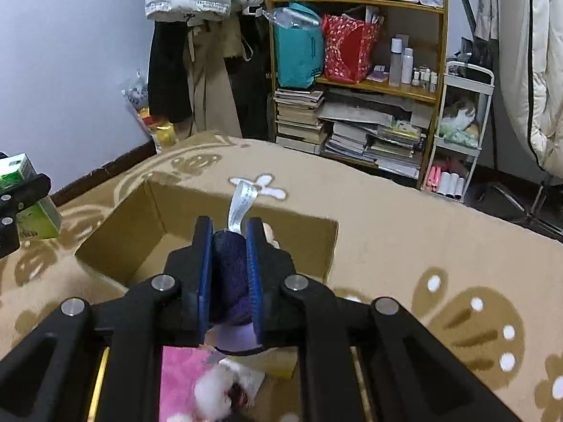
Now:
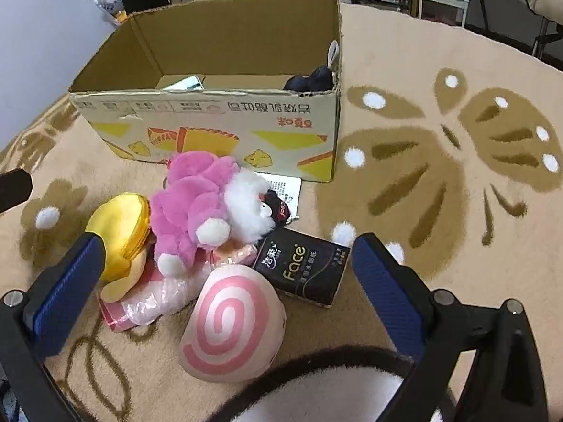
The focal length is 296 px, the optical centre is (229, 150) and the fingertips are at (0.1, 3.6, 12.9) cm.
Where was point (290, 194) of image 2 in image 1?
[253, 384]
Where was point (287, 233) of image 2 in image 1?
[241, 419]
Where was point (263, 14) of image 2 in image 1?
[267, 220]
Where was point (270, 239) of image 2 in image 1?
[226, 421]
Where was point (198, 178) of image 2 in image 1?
[175, 371]
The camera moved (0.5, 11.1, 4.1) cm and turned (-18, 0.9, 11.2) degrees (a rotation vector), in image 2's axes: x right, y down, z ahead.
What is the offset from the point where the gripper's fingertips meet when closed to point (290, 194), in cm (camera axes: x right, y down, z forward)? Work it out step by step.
Match in image 1: (253, 384)
Lens distortion: too large to triangulate
Depth by eye: about 25.6 cm
Right of the camera: about 5.4 cm
Down from the camera: about 3.9 cm
From the fingertips = (right, down, depth) - fingertips = (5.4, 3.9, 25.6) - (0.1, 3.6, 12.9) = (5.3, 0.3, 12.7) cm
Would closing now pinch that exact spot? no
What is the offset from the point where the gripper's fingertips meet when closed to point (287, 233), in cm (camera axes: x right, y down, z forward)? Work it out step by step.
Match in image 1: (241, 419)
Lens distortion: too large to triangulate
Depth by eye: about 21.6 cm
Right of the camera: about 4.5 cm
Down from the camera: about 6.4 cm
From the fingertips = (right, down, depth) - fingertips = (4.5, 6.4, 21.6) - (0.1, 3.6, 12.9) = (4.4, 2.8, 8.7) cm
Would closing now pinch that exact spot? no
